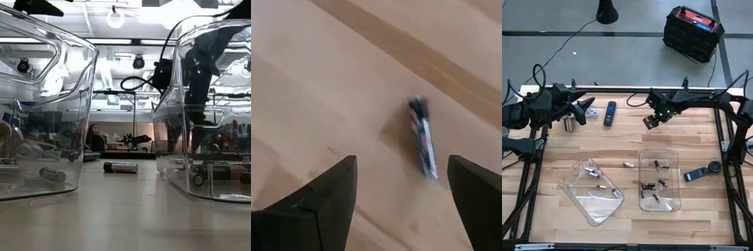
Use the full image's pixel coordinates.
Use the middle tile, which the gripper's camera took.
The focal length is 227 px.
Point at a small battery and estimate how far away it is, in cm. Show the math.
Pixel: (422, 142)
Opposite edges: (416, 96), (428, 177)
Apparent size = √((428 - 416)² + (177 - 96)²) = 82 px
Physical size ≈ 4.9 cm
Distance from the camera = focal length · physical size / apparent size = 227 · 4.9 / 82 = 13.6 cm
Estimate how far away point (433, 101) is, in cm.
13.2
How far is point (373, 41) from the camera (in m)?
0.13
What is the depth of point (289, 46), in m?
0.14
